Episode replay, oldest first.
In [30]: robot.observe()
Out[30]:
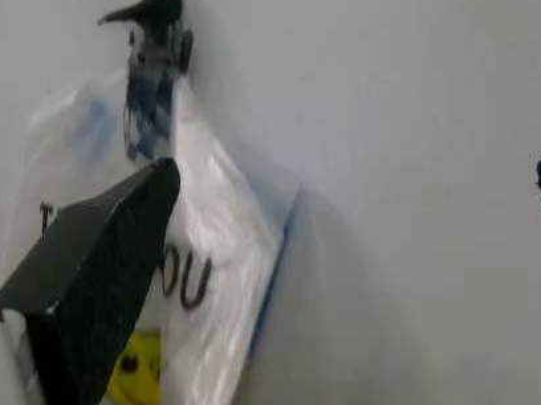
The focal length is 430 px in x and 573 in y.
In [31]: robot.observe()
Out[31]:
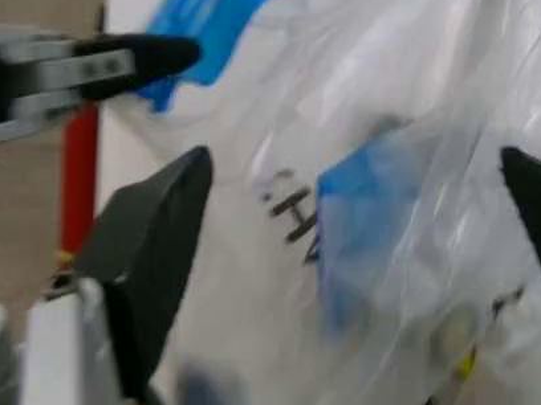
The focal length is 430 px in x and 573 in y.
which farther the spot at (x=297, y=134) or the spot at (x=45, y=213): spot at (x=45, y=213)
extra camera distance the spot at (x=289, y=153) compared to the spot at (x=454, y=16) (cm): 17
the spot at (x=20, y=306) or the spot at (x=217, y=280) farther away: spot at (x=20, y=306)
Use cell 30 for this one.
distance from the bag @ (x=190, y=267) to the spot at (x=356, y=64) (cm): 17
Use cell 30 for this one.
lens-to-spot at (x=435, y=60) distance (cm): 32
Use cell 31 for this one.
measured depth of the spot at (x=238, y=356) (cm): 56
